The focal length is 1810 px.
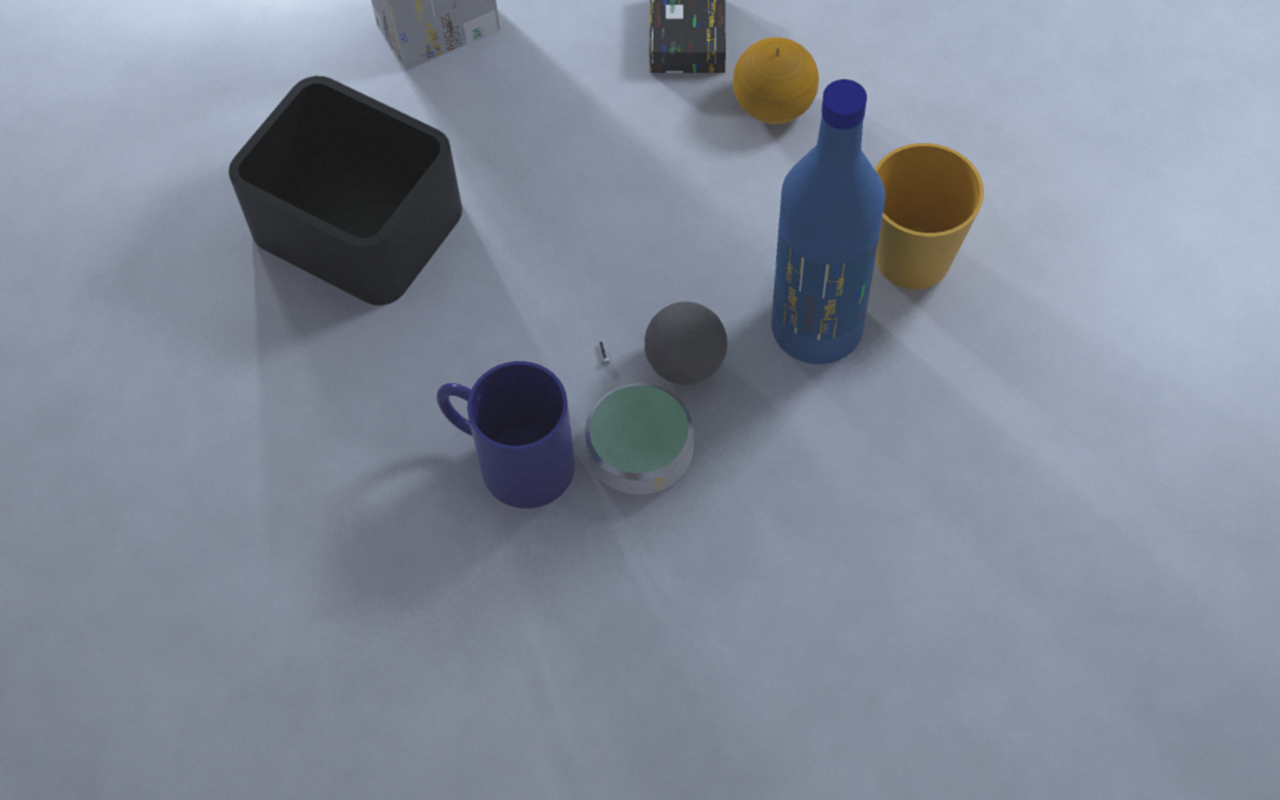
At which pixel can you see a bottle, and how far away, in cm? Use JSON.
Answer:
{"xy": [828, 236], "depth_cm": 130.7}

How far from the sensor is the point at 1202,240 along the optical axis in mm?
1519

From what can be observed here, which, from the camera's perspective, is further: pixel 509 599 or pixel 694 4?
pixel 694 4

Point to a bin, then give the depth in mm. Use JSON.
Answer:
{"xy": [349, 188], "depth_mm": 1562}

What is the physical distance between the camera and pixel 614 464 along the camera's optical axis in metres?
1.394

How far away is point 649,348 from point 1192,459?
436mm

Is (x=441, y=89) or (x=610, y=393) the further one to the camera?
(x=441, y=89)

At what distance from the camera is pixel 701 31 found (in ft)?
5.254

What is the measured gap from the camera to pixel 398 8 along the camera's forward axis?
5.100ft

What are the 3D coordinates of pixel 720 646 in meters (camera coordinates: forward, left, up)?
(1.358, -0.060, -0.185)

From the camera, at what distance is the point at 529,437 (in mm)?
1441

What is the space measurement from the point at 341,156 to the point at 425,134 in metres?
0.127

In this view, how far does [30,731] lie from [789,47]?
2.694 ft

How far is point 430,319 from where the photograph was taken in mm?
1501

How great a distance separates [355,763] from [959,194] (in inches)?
25.73

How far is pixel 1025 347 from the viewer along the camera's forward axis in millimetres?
1474

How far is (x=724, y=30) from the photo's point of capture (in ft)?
5.254

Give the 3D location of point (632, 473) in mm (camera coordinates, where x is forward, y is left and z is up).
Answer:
(1390, 6, -56)

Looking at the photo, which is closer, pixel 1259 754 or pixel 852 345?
pixel 1259 754
